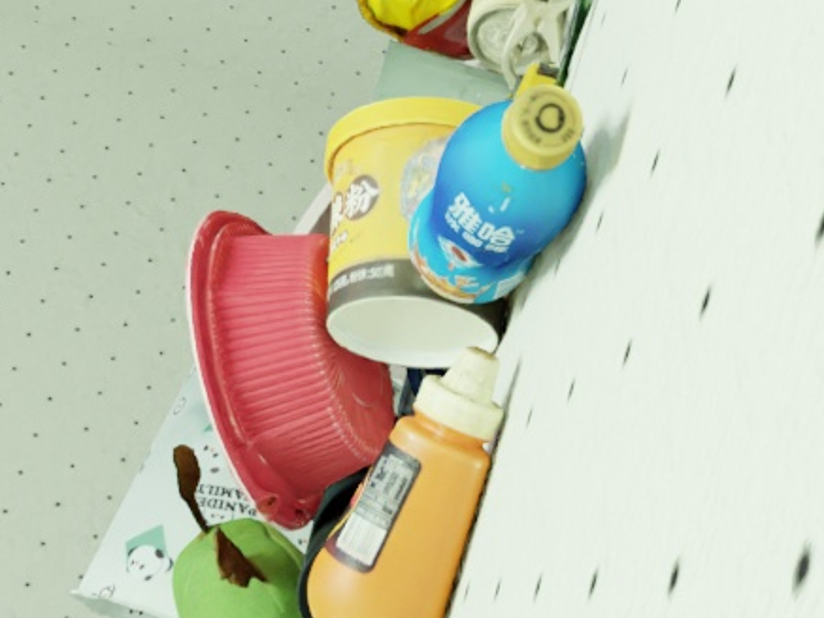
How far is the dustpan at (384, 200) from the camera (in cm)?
123.8
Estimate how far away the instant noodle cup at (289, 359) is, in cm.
99.6
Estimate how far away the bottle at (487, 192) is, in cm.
77.8
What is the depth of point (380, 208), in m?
0.885
